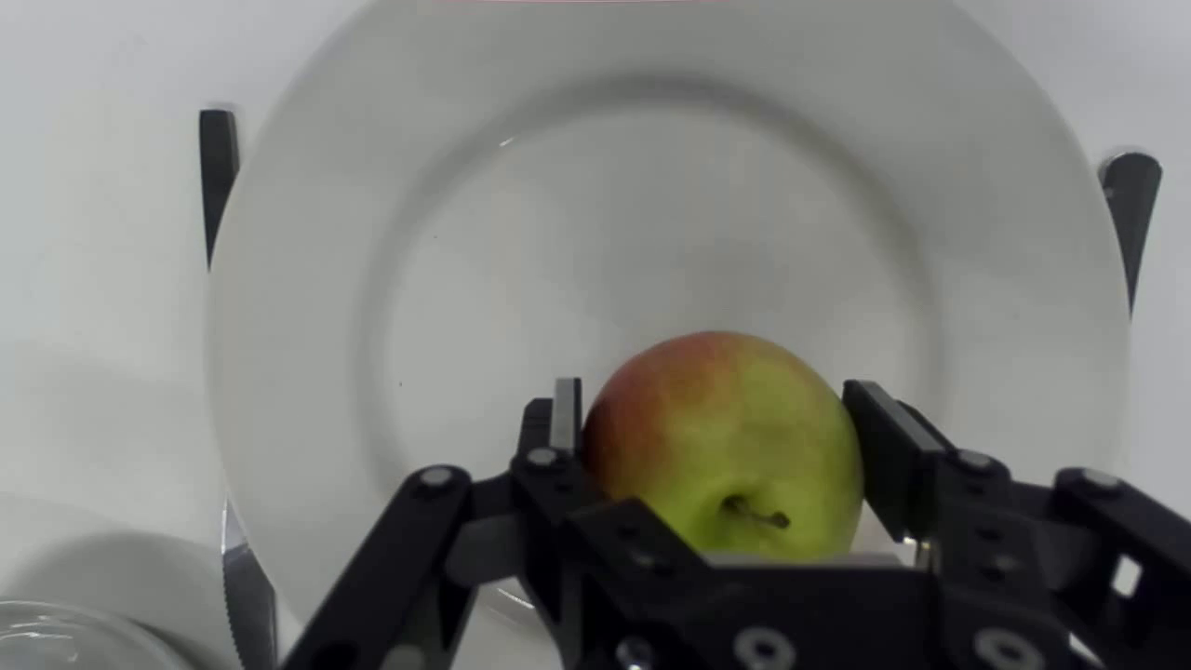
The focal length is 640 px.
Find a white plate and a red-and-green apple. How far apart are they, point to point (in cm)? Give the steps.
White plate: pixel (555, 184), depth ~ 19.6 cm
Red-and-green apple: pixel (717, 429), depth ~ 13.4 cm
Difference in the image plane ~ 7.6 cm
Depth difference = 19.6 - 13.4 = 6.2 cm
Total distance = sqrt(difference in the image plane**2 + depth difference**2) = sqrt(7.6**2 + 6.2**2) = 9.8 cm
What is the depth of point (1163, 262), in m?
0.191
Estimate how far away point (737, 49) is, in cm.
18.2
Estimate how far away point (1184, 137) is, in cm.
18.6
